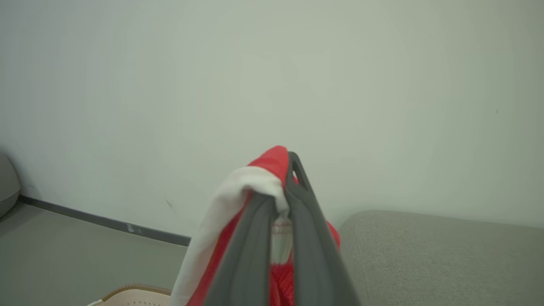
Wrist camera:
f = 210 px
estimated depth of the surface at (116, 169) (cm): 72.5
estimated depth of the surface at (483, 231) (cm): 41.4
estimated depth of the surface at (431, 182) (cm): 48.6
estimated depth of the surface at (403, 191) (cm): 51.2
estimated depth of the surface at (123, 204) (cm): 78.7
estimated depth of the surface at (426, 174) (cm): 48.3
